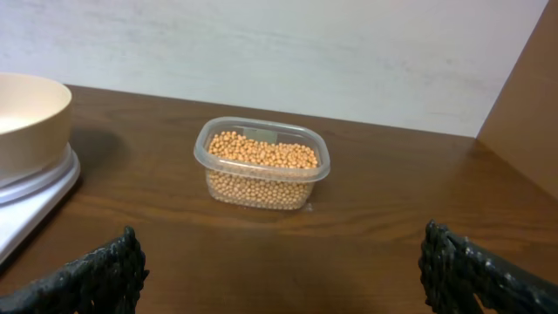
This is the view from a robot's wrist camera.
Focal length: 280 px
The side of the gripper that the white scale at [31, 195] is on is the left.
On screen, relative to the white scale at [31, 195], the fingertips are lower.
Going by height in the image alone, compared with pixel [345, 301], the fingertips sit higher.
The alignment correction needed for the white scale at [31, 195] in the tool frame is 0.24 m to the left and 0.08 m down.
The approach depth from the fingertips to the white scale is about 0.16 m.
